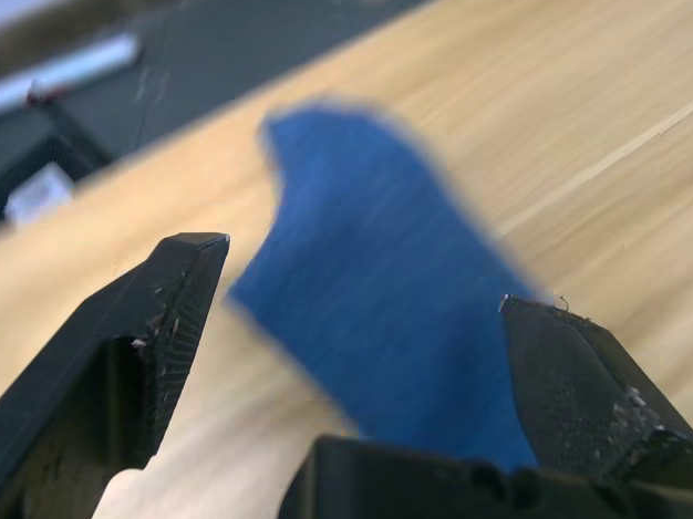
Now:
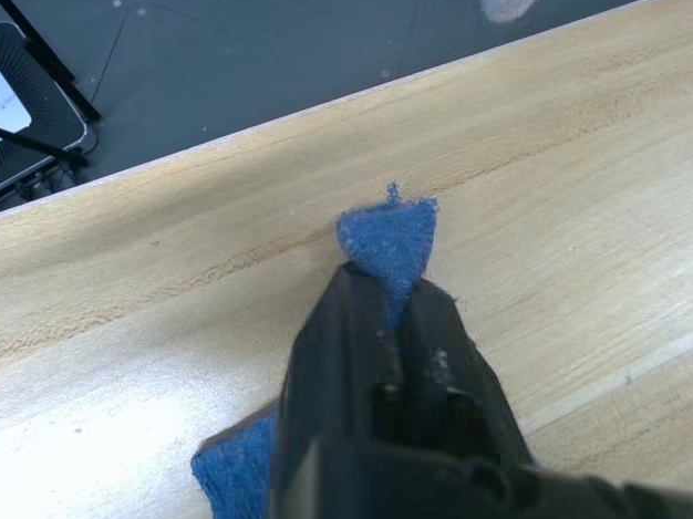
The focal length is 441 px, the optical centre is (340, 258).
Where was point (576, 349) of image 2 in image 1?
[496, 212]
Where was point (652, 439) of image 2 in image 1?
[559, 258]
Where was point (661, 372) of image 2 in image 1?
[558, 216]
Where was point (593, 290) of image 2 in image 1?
[502, 175]
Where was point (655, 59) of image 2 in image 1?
[519, 28]
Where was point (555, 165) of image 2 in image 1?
[462, 106]
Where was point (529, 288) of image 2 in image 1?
[458, 182]
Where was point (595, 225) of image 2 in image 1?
[496, 136]
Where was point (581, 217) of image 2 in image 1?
[486, 133]
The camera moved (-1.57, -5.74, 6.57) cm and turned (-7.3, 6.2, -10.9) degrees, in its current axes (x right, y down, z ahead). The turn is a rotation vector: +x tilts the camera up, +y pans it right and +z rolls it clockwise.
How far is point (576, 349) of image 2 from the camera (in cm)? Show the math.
In image 1: (496, 212)
Lens distortion: small
Without the rotation = (496, 212) rotated by (7.3, -6.2, 10.9) degrees = (457, 183)
Disparity in y = 183 - 349 = -166 px
Pixels from centre = 183 - 258 = -75 px
Depth = (focal length * move down - pixels from centre * move ahead) / disparity = (441 * (-5.74) - (-75) * 6.57) / (-166) = (-2531.34 - (-492.75)) / (-166) = -2038.59 / (-166) = 12.3 cm
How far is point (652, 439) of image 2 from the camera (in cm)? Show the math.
In image 1: (559, 258)
Lens distortion: small
Without the rotation = (559, 258) rotated by (7.3, -6.2, 10.9) degrees = (504, 238)
Disparity in y = 238 - 439 = -201 px
Pixels from centre = 238 - 258 = -20 px
Depth = (focal length * move down - pixels from centre * move ahead) / disparity = (441 * (-5.74) - (-20) * 6.57) / (-201) = (-2531.34 - (-131.4)) / (-201) = -2399.94 / (-201) = 11.9 cm
